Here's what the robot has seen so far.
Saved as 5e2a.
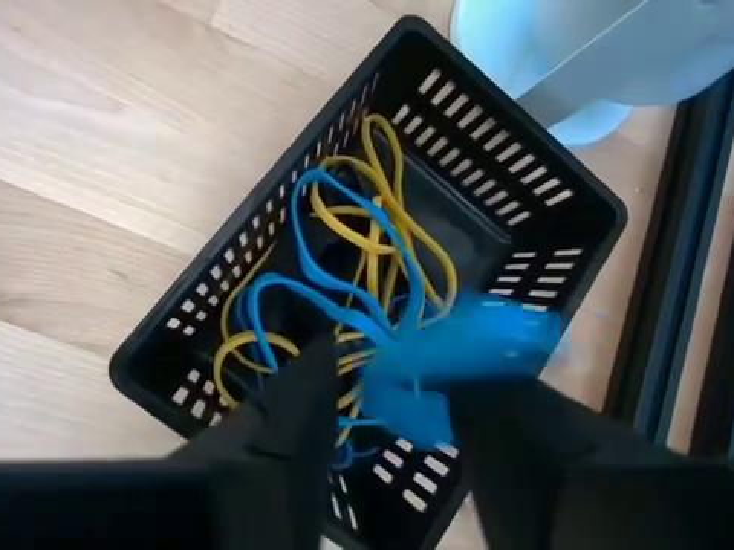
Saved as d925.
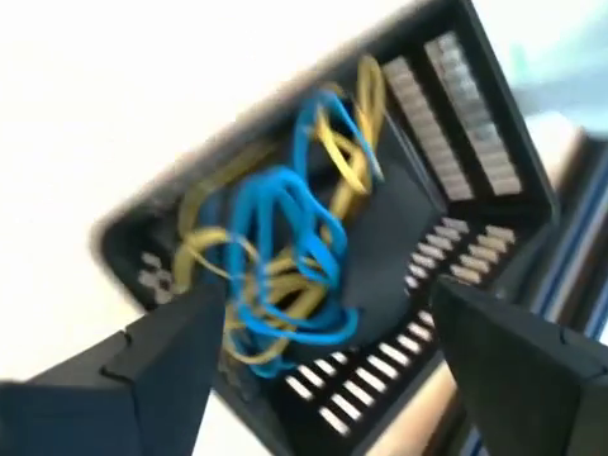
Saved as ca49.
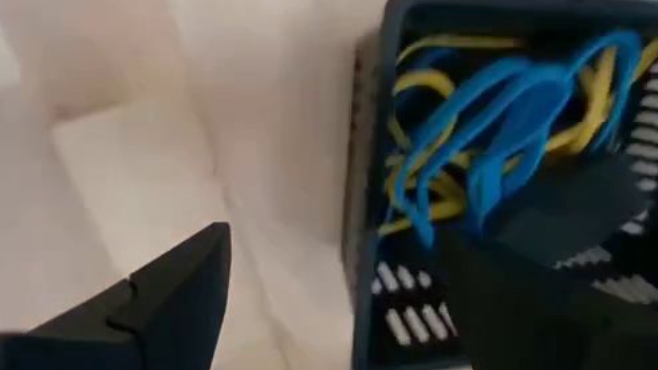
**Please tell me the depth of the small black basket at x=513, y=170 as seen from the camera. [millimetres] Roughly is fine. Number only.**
148

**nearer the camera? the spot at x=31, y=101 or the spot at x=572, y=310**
spot at x=572, y=310

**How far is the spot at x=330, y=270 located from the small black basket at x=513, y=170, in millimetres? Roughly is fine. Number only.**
81

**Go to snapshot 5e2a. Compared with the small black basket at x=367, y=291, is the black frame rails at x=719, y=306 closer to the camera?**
No

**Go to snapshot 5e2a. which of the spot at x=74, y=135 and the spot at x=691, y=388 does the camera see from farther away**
spot at x=691, y=388

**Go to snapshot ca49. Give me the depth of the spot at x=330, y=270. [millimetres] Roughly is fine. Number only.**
183

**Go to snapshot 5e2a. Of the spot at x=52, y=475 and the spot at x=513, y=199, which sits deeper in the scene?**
spot at x=513, y=199

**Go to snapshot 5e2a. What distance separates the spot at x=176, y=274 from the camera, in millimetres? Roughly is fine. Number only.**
194

